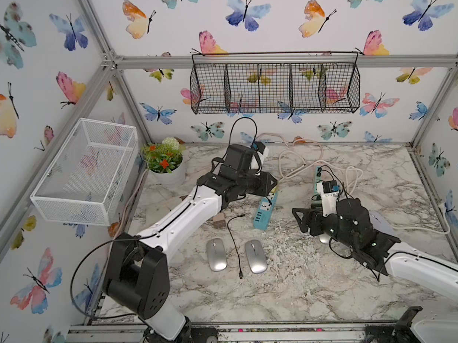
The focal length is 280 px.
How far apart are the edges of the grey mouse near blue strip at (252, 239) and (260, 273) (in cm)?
11.1
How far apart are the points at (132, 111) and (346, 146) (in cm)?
90.1
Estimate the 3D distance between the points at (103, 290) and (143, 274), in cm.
9.7
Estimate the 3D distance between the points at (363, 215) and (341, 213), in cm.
4.8
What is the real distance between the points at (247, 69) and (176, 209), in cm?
60.9
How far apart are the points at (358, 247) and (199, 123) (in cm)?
83.7
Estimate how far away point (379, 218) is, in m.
0.977
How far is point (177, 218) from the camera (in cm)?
51.4
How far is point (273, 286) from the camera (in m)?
0.855
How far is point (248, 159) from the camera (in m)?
0.674
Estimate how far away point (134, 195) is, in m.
1.109
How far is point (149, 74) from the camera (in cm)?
101.1
